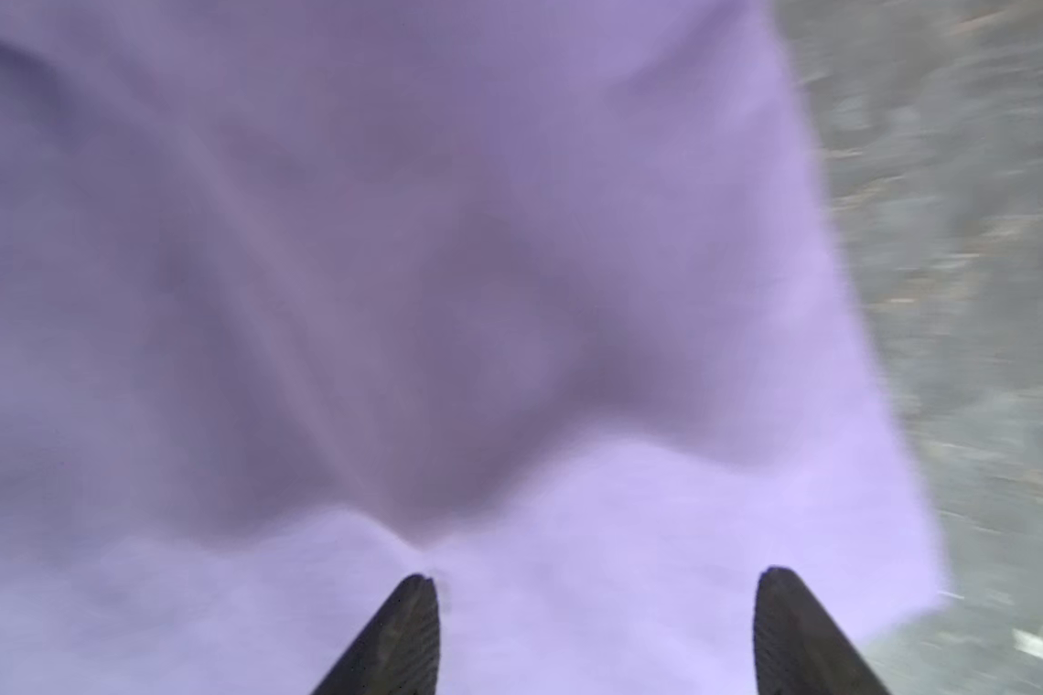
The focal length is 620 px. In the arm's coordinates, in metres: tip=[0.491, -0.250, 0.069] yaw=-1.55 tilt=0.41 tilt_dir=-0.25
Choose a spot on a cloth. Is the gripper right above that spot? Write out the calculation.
Cloth: pixel (278, 257)
Going straight down, the gripper lands at: (566, 478)
Gap right in the picture ≈ -0.062 m
Gap up in the picture ≈ 0.051 m
Picture right, in the arm's axes = (cos(yaw), sin(yaw)) = (cos(-1.55), sin(-1.55)) = (0.021, -1.000)
Picture up, in the arm's axes = (-sin(yaw), cos(yaw)) = (1.000, 0.021)
Move = gap right · picture right + gap up · picture up = -0.062 · (0.021, -1.000) + 0.051 · (1.000, 0.021) = (0.050, 0.063) m
Goal = tip + move = (0.491, -0.250) + (0.050, 0.063) = (0.541, -0.187) m
Length of the move = √(0.050² + 0.063²) = 0.080 m
Lined up (within 0.02 m)? 0.080 ≥ 0.02, so no
